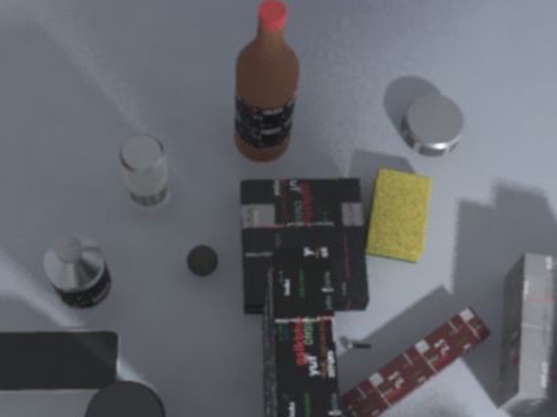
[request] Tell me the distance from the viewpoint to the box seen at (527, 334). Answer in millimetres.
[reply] Approx. 1118 millimetres
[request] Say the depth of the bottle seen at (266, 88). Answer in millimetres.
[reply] Approx. 1114 millimetres
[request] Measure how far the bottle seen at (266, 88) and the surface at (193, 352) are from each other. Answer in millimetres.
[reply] Approx. 339 millimetres
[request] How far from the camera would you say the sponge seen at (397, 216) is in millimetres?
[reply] Approx. 1229 millimetres
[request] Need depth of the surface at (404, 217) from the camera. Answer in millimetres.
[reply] Approx. 1229 millimetres
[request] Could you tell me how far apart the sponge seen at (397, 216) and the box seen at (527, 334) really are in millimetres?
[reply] Approx. 228 millimetres
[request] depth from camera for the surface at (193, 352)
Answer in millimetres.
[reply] Approx. 1183 millimetres
